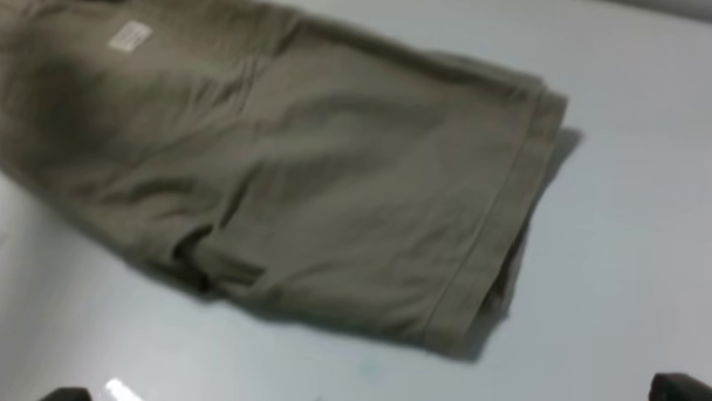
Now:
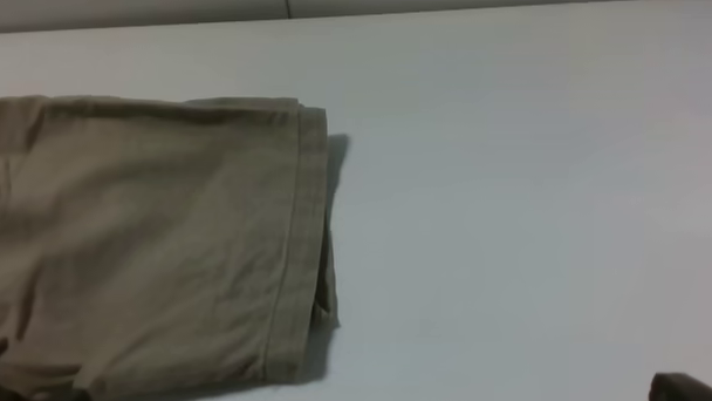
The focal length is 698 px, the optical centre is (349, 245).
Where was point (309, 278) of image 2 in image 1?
[493, 264]
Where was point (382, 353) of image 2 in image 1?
[541, 362]
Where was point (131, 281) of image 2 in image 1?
[329, 209]
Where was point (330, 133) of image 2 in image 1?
[565, 124]
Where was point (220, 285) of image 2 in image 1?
[407, 241]
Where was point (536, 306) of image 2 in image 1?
out of view
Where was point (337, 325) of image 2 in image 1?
[506, 316]
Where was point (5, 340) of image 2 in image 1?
[210, 225]
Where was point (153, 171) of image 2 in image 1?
[380, 111]
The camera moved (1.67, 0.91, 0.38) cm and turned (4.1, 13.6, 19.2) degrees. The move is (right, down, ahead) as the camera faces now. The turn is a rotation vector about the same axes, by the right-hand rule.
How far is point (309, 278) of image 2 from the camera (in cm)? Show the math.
Same point in image 1: (493, 264)
Lens distortion: small
With the camera's turn undone = (493, 264) rotated by (-4.1, -13.6, -19.2) degrees = (335, 292)
Disparity in x = 335 - 309 = 26 px
Pixels from centre = 335 - 349 = -14 px
Depth = (focal length * move right - pixels from centre * move ahead) / disparity = (698 * 1.67 - (-14) * 0.38) / 26 = (1165.66 - (-5.32)) / 26 = 1170.98 / 26 = 45.0 cm
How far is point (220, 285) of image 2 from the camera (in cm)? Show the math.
Same point in image 1: (407, 241)
Lens distortion: small
With the camera's turn undone = (407, 241) rotated by (-4.1, -13.6, -19.2) degrees = (247, 299)
Disparity in x = 247 - 220 = 27 px
Pixels from centre = 247 - 349 = -102 px
Depth = (focal length * move right - pixels from centre * move ahead) / disparity = (698 * 1.67 - (-102) * 0.38) / 27 = (1165.66 - (-38.76)) / 27 = 1204.42 / 27 = 44.6 cm
